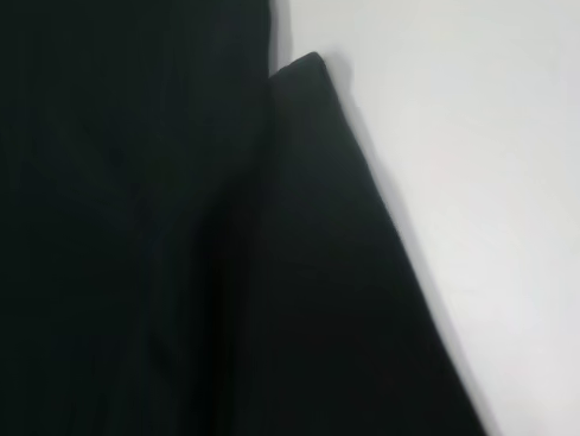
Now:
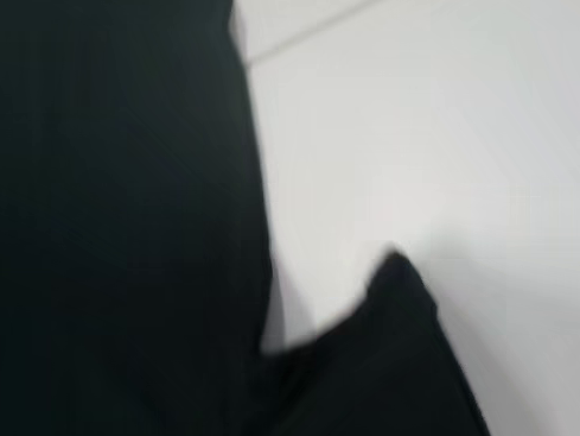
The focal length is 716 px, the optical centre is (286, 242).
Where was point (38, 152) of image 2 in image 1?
out of view
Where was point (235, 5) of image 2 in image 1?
out of view
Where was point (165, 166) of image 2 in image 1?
out of view
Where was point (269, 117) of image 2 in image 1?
out of view
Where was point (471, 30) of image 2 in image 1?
out of view
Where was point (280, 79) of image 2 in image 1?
out of view
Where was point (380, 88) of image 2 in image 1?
out of view
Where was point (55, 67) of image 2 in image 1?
out of view
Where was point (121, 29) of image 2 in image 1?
out of view
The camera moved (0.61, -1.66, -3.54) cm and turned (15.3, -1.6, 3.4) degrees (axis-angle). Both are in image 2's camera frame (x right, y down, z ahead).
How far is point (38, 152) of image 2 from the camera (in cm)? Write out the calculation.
Match in image 1: out of view, so can't triangulate
Depth by eye: about 46.0 cm
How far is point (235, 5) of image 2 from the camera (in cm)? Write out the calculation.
Match in image 1: out of view, so can't triangulate
Depth by eye: about 43.1 cm
